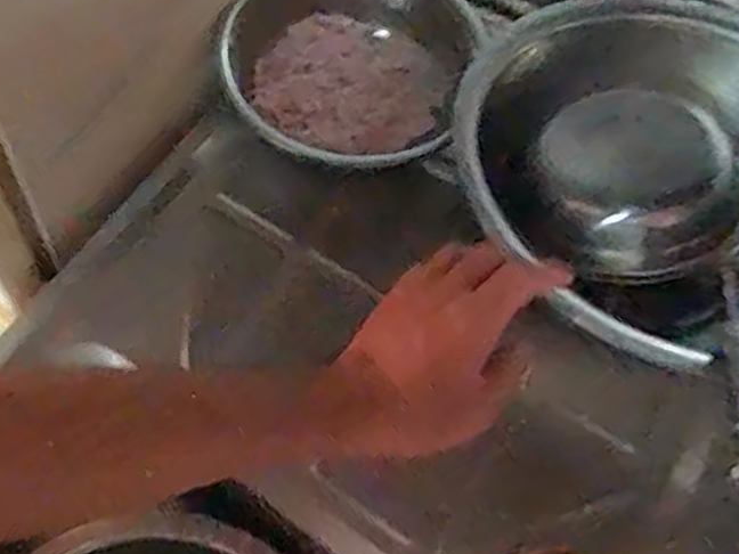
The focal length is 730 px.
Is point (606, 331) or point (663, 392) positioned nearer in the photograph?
point (606, 331)

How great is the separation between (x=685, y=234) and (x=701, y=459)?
166mm

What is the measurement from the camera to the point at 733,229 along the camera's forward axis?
0.617m

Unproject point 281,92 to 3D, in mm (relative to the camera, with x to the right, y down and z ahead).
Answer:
(-86, -173, 668)

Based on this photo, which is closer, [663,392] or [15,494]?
[15,494]

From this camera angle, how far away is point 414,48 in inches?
28.23

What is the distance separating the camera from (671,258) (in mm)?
609

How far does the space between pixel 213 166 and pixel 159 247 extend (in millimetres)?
88

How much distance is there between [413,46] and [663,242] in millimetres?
282

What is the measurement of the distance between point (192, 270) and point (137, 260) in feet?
0.159

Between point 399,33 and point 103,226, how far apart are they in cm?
34.5

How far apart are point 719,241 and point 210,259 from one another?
0.384m

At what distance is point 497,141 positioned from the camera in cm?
66.7

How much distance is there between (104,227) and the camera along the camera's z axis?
23.86 inches

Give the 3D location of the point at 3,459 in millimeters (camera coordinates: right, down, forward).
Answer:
(-296, 149, 555)

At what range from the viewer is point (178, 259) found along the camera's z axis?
2.001 ft

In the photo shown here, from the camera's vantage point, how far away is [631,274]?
61.7 cm

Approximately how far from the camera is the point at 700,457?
24.62 inches

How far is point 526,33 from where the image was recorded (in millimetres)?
647

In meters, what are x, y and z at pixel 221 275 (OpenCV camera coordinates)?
(-0.130, -0.002, 0.617)
